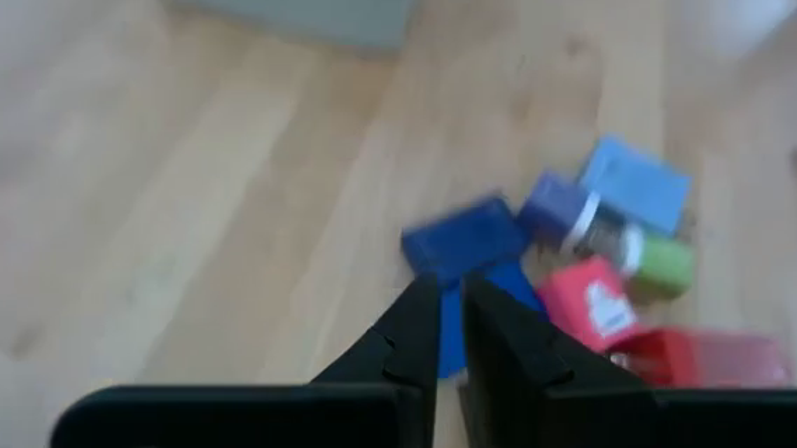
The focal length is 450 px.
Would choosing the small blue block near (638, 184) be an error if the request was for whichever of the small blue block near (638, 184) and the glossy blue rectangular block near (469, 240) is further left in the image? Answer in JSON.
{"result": "yes"}
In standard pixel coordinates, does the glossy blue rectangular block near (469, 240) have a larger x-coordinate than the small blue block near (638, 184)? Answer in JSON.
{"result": "no"}
